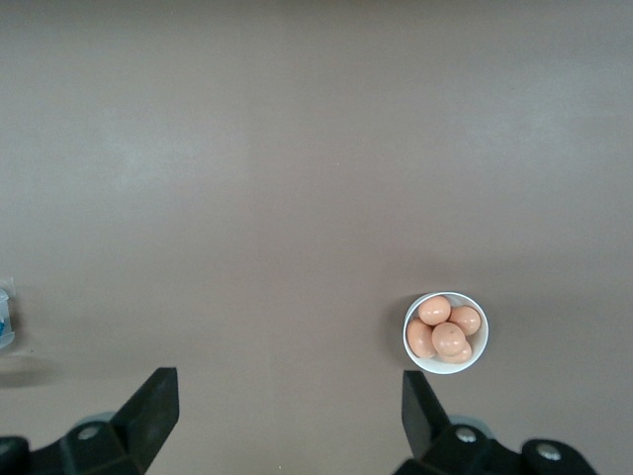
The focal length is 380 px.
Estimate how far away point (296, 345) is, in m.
0.578
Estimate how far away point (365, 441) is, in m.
0.594
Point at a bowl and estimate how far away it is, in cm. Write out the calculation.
Location: (433, 365)
Opposite edges: (445, 292), (445, 373)
Size in the image = 373 - 292 = 81 px
Physical size ≈ 11.3 cm
Depth = focal length × physical size / size in the image = 380 × 11.3 / 81 = 53.0 cm
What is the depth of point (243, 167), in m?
0.549
